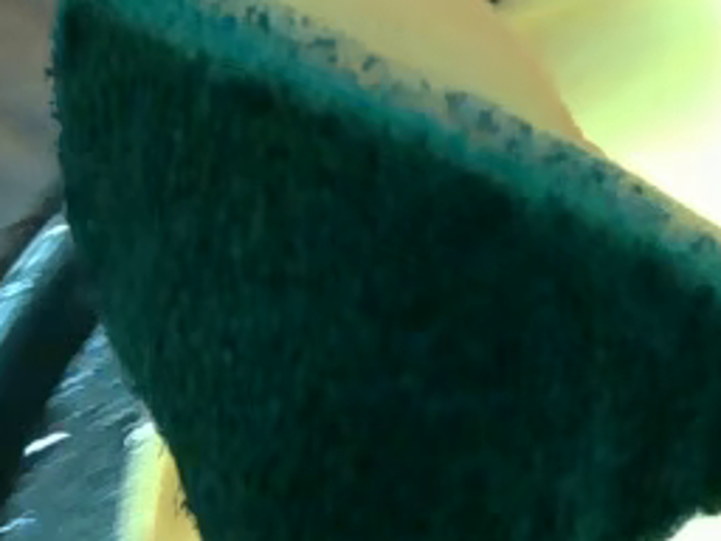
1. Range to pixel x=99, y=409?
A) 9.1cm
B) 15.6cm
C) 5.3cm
B
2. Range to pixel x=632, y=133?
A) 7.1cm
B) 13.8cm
B
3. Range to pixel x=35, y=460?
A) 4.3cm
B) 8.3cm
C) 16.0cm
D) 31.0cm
C
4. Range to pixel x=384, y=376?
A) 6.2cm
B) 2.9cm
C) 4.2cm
A
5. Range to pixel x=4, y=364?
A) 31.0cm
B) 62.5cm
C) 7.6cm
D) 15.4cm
D
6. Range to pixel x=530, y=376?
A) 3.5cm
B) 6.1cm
B
